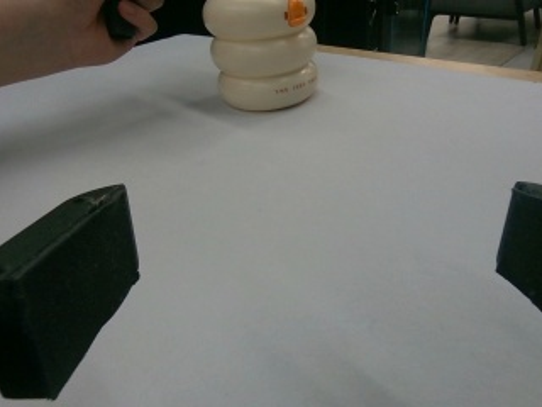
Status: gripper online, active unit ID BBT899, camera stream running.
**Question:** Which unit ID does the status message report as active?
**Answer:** The active unit ID is BBT899.

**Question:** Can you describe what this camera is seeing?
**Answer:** The view looks across a pale tabletop, with two dark gripper jaws at the left and right edges. Near the far side stands a cream object made of stacked rounded rings with an orange detail on it. At the upper left, a person's hand is holding something black.

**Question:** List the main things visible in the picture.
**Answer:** Dark gripper jaws, cream ringed object, hand holding something black, pale table, chair in the background

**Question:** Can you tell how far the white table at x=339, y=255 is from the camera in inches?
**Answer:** 7.5 inches.

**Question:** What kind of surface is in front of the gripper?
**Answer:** A plain, pale tabletop

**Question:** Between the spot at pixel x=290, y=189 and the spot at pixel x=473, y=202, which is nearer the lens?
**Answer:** The spot at pixel x=473, y=202.

